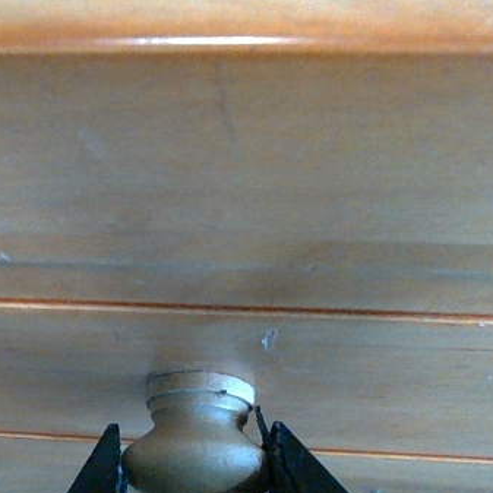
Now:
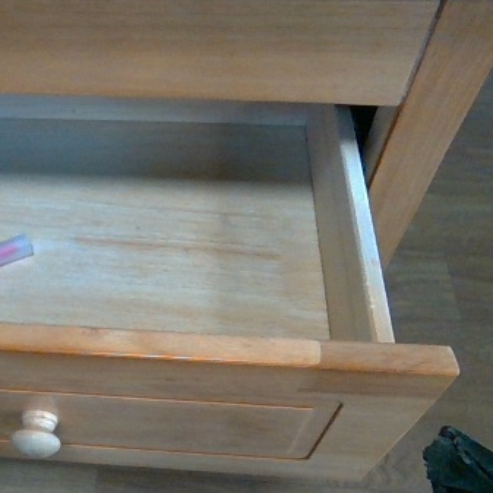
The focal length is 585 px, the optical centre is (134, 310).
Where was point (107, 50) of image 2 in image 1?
out of view
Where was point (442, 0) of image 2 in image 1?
out of view
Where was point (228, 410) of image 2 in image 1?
out of view
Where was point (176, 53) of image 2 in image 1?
out of view
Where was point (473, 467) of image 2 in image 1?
on the gripper
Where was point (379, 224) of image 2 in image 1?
out of view
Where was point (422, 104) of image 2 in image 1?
out of view
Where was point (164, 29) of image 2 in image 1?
out of view
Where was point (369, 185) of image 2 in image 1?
out of view
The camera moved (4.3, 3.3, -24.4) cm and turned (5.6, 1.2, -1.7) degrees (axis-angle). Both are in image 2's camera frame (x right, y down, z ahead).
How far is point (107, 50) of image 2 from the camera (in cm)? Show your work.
Match in image 1: out of view, so can't triangulate
Estimated depth ~ 30.5 cm
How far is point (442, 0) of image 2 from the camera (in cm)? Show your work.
Match in image 1: out of view, so can't triangulate
Estimated depth ~ 27.1 cm
